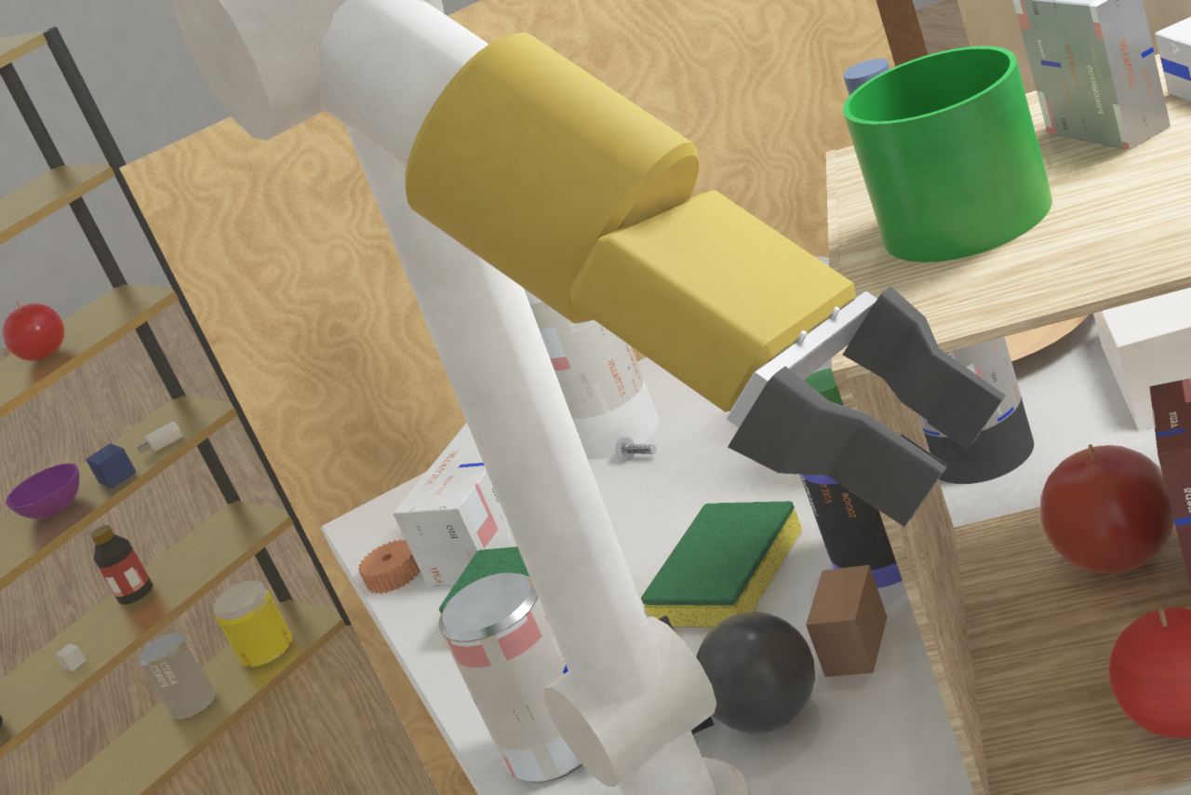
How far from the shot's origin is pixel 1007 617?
107.8cm

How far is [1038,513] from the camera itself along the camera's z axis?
1.161 meters

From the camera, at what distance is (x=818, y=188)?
1.782 metres

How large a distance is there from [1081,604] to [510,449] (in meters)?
0.413

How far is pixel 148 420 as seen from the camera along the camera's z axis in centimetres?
260.4

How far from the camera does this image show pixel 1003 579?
43.81 inches

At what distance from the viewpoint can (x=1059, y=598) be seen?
3.532 ft

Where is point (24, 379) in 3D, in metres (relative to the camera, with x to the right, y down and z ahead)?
(-0.761, -0.024, 2.340)

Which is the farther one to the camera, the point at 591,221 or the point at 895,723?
the point at 895,723

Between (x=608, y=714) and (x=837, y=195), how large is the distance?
321mm

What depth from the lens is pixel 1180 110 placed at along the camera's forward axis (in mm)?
936

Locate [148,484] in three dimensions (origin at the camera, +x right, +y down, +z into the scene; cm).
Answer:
(-88.0, 17.1, 345.4)

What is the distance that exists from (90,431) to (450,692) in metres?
2.780

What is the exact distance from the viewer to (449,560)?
4.425 feet

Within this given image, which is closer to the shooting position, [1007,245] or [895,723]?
[1007,245]

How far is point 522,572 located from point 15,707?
137.3cm

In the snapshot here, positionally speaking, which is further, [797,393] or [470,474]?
[470,474]
